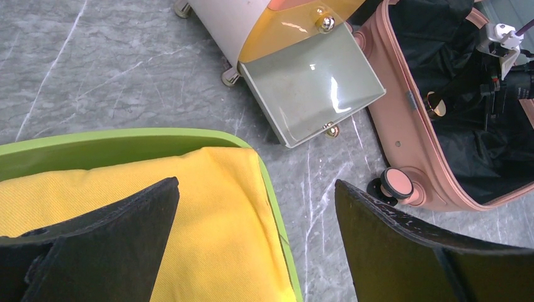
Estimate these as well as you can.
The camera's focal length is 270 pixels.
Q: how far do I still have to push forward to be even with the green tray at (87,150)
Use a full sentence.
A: Along the gripper's pointing direction, the green tray at (87,150) lies ahead of the fingertips by 7.0 centimetres.
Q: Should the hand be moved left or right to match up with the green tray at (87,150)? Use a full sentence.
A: To line up with the green tray at (87,150), the gripper must shift left.
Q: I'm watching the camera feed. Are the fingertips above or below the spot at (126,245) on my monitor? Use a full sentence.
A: In the 2D image, the fingertips are above the spot at (126,245).
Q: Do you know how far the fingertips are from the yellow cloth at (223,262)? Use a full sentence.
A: Measured at the fingertips, my distance to the yellow cloth at (223,262) is 13.4 centimetres.
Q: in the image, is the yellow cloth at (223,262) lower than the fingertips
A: Yes.
